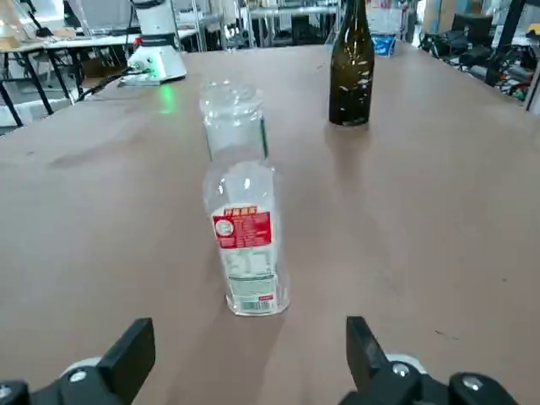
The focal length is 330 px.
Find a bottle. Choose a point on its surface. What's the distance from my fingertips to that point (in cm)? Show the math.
Where the fingertips would meet: pixel (253, 318), depth ≈ 15.6 cm
Bottle: pixel (240, 202), depth ≈ 22.2 cm
Ahead = object depth - fingertip depth = 22.2 - 15.6 = 6.6 cm
Right of the fingertips ≈ -1.2 cm
Down from the fingertips ≈ -5.6 cm
Distance = √(ahead² + right² + down²) = √(6.6² + (-1.2)² + (-5.6)²) = 8.7 cm
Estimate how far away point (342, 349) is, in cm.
26.1
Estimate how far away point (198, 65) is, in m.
1.39
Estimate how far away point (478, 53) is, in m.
1.12
